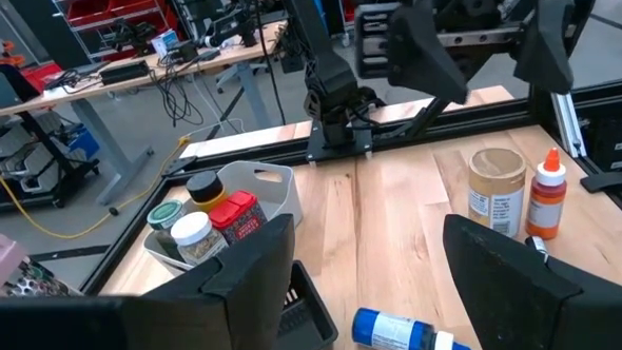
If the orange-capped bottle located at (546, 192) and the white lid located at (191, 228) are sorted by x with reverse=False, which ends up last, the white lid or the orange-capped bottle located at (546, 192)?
The orange-capped bottle
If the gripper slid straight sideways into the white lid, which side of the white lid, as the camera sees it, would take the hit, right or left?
Right
